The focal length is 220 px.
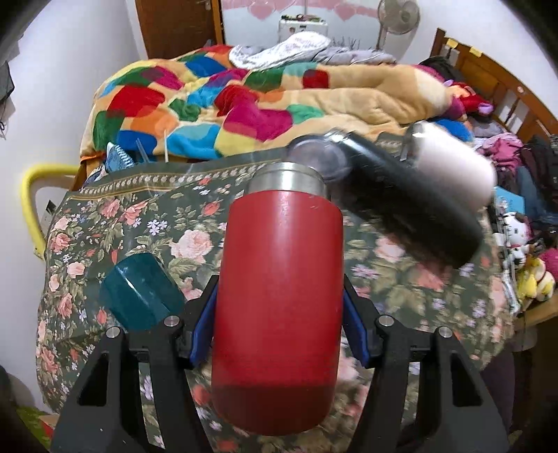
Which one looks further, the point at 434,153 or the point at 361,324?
the point at 434,153

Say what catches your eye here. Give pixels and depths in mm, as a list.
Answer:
- teal cup [141, 293]: 133 mm

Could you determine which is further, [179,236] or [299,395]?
[179,236]

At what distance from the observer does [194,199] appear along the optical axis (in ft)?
0.815

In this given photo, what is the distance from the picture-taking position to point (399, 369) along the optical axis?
0.157 feet

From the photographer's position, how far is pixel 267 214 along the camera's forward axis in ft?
0.291

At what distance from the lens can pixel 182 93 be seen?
54.2 centimetres

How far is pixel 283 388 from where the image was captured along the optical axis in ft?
0.206

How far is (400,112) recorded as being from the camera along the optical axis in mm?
464

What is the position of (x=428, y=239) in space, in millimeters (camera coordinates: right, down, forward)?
(157, 16, 187)

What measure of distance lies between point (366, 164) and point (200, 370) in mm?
257

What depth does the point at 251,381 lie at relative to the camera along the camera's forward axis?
65 mm

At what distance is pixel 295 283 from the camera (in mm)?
79

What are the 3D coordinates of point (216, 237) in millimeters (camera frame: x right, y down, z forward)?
(-67, 13, 223)

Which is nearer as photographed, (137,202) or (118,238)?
(118,238)

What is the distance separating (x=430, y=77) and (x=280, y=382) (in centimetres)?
79.4

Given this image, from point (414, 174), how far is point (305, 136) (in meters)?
0.120

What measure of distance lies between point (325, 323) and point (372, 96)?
59.1 centimetres
